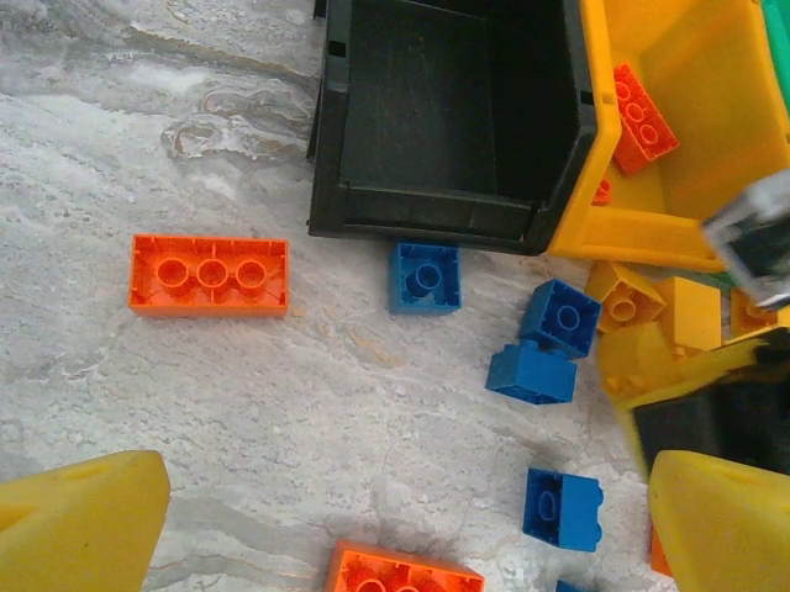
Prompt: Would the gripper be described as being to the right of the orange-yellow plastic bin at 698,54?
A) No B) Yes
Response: A)

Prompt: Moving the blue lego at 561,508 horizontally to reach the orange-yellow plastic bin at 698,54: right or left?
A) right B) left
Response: A)

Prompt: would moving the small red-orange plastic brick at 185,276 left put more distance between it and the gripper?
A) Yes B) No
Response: A)

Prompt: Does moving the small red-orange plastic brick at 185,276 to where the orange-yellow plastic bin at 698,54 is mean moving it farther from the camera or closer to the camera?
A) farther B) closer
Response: A)

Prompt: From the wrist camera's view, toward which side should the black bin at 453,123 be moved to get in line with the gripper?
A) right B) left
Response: B)

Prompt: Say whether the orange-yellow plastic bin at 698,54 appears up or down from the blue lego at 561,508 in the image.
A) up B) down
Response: A)

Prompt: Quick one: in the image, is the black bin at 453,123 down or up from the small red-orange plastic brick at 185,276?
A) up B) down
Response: A)

